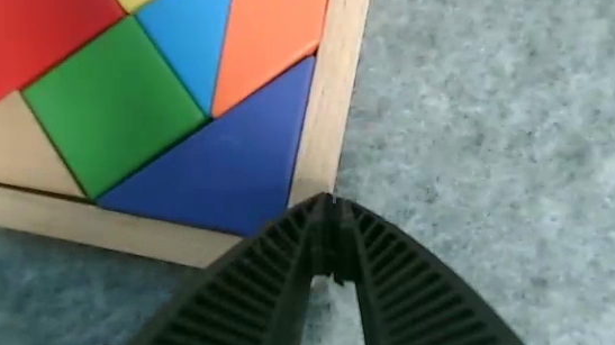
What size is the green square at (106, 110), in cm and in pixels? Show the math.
Real size: about 3.5 cm
Edge pixels: (55, 146), (168, 67)
Size in pixels = sqrt((168 - 55)^2 + (146 - 67)^2) = 138 px
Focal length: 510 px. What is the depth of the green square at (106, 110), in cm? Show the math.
Depth = focal length * real size / size in pixels = 510 * 3.5 / 138 = 12.9 cm
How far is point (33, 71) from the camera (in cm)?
13.4
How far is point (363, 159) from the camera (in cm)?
13.6
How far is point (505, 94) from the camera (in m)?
0.137
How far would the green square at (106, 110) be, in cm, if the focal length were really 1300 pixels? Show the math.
Depth = focal length * real size / size in pixels = 1300 * 3.5 / 138 = 33.0 cm
